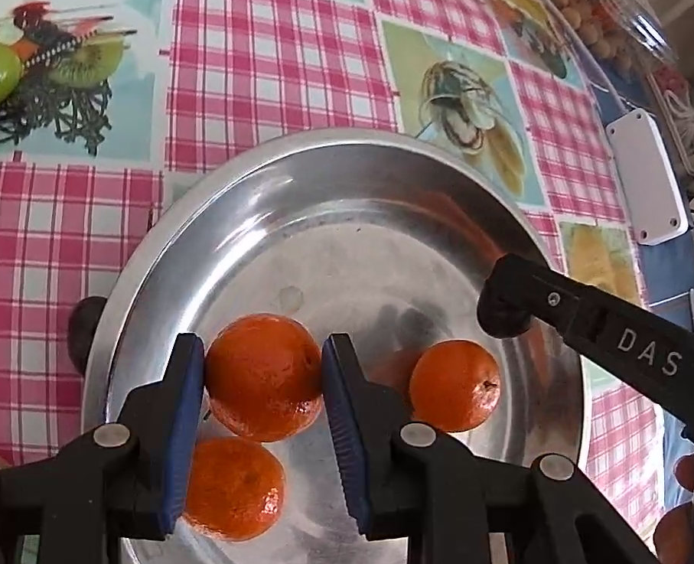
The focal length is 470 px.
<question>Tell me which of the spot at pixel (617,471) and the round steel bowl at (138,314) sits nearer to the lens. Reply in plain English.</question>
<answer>The round steel bowl at (138,314) sits closer.</answer>
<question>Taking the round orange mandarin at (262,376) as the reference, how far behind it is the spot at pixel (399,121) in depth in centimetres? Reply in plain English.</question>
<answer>By about 12.8 cm.</answer>
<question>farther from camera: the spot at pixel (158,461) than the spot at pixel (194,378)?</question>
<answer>No</answer>
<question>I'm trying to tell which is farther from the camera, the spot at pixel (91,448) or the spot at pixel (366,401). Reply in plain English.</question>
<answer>The spot at pixel (366,401) is more distant.</answer>
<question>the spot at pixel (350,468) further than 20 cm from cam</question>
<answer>No</answer>
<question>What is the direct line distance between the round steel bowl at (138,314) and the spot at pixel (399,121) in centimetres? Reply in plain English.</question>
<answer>Looks like 17.5 cm.</answer>
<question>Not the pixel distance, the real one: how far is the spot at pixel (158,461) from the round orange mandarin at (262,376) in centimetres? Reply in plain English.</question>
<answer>Best guess: 4.5 cm.</answer>
